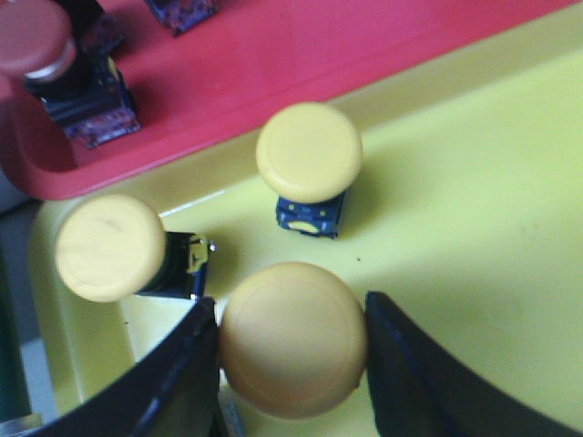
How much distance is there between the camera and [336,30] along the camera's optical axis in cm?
25.9

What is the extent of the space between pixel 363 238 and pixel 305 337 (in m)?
0.121

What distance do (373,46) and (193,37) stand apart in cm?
10.5

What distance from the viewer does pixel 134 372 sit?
0.079 meters

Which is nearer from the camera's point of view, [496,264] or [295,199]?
[295,199]

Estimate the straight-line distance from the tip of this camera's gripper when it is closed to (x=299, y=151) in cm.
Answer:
6.7

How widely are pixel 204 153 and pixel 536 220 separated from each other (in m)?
0.164

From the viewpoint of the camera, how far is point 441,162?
232 millimetres

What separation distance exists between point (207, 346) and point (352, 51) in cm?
20.4

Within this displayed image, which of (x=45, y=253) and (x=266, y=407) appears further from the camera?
(x=45, y=253)

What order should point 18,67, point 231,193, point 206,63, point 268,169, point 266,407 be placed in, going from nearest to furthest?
point 266,407 → point 268,169 → point 18,67 → point 231,193 → point 206,63

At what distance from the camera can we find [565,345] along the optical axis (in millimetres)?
202

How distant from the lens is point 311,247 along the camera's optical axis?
8.88 inches

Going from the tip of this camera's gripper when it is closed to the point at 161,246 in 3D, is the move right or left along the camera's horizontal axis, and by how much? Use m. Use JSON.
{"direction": "left", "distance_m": 0.047}

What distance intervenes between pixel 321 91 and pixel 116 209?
0.365ft

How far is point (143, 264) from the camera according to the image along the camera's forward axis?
0.154 meters

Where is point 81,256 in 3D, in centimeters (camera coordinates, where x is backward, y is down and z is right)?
(-15.6, 1.7, -7.1)

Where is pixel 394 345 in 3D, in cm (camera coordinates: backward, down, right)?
(-8.8, 2.7, 2.1)

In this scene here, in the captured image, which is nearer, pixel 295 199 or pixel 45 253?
pixel 295 199

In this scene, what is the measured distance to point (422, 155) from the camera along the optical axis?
0.234 meters

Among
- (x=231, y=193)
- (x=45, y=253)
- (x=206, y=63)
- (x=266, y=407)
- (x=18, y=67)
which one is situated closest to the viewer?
(x=266, y=407)

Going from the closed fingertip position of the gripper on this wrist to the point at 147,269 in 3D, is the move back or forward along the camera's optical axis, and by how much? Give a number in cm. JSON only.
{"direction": "forward", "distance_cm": 3.8}

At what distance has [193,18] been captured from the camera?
0.263m

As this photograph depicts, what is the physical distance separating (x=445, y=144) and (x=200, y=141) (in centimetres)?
12.5

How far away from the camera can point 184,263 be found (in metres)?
0.189

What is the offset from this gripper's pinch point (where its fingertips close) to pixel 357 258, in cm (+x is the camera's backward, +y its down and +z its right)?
(-10.5, -0.7, 3.1)

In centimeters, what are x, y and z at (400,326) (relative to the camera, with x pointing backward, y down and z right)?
(-9.4, 2.5, 2.3)
